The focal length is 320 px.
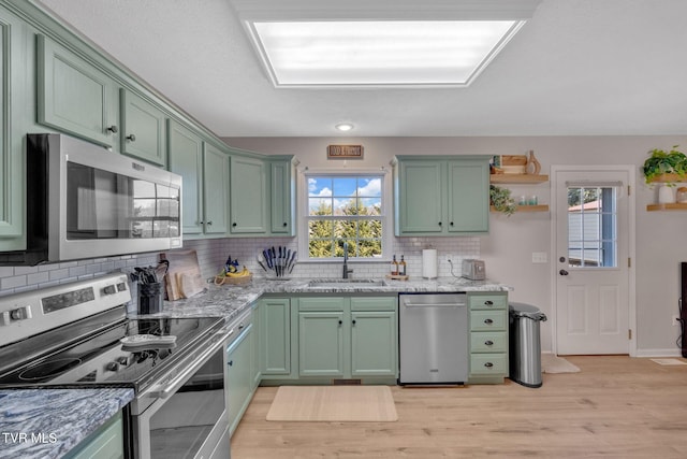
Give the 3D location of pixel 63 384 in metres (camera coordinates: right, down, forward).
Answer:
(-0.92, 0.51, 1.07)

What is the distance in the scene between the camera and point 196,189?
243 cm

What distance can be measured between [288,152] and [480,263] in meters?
2.34

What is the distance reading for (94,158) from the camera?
1.25 meters

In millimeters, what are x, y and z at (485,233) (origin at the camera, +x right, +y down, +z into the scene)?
(1425, 43, 3250)

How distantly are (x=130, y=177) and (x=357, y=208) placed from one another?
2.47m

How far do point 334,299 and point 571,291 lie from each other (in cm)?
273

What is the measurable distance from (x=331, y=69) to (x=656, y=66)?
2152 millimetres

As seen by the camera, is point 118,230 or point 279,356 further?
point 279,356

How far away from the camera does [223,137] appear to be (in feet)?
11.8

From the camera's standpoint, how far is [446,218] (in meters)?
3.27

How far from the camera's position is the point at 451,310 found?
286cm

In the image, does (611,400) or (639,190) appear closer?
(611,400)

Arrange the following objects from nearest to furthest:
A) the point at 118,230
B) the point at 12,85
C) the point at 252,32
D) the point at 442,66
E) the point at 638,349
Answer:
the point at 12,85
the point at 118,230
the point at 252,32
the point at 442,66
the point at 638,349

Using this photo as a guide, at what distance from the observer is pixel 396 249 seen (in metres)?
3.58

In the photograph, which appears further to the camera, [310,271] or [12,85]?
[310,271]

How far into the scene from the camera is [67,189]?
3.71 feet

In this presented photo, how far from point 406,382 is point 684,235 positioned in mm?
3575

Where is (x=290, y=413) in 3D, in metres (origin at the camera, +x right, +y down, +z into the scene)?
(-0.41, 1.41, 2.50)

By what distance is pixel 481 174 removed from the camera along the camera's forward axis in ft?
10.7

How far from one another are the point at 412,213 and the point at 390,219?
0.38m

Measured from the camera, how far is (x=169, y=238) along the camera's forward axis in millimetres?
1802

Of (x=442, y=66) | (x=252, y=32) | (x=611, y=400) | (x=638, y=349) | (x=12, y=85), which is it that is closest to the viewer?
(x=12, y=85)
